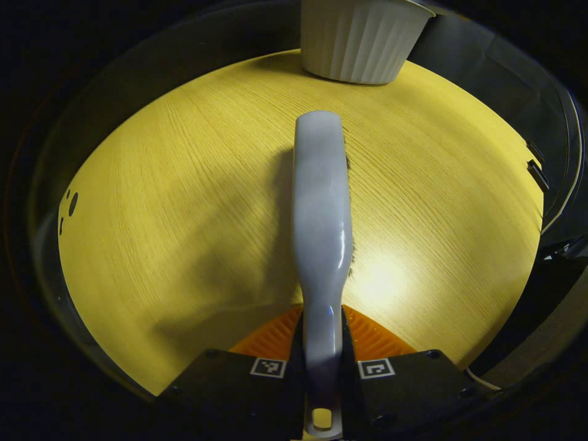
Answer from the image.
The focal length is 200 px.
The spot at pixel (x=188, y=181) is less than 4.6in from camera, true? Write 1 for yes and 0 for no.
0
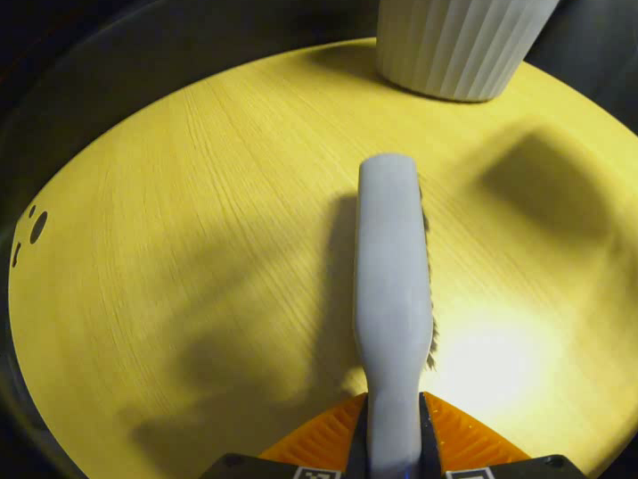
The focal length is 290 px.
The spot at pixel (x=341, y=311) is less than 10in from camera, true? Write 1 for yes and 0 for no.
1
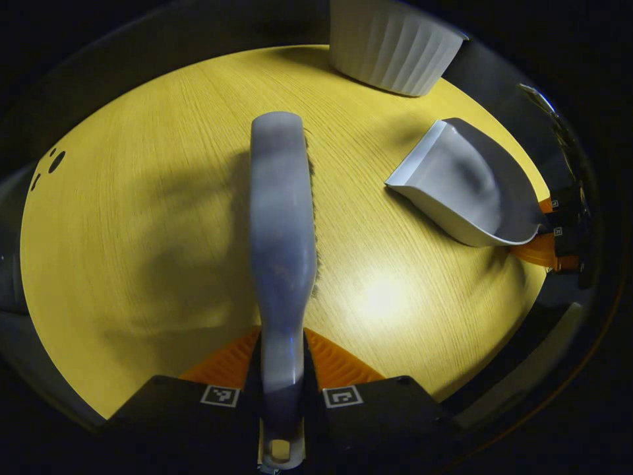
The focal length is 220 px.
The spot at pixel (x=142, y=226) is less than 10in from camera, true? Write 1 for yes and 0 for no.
1
